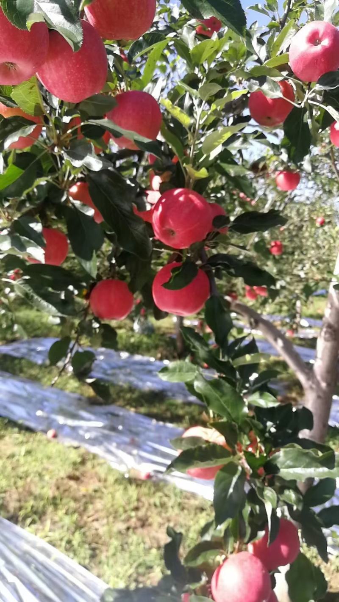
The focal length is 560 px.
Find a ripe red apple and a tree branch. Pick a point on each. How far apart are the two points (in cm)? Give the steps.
Ripe red apple: at (74, 66), depth: about 51.7 cm
Tree branch: at (277, 342), depth: about 120.7 cm
Gap across the image: about 44.1 cm
Depth gap = 120.7 - 51.7 = 69.0 cm
Distance = sqrt(gap across the image^2 + depth gap^2) = sqrt(44.1^2 + 69.0^2) = 81.9 cm
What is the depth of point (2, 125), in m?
0.611
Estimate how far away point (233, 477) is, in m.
0.704
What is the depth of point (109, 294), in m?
0.829
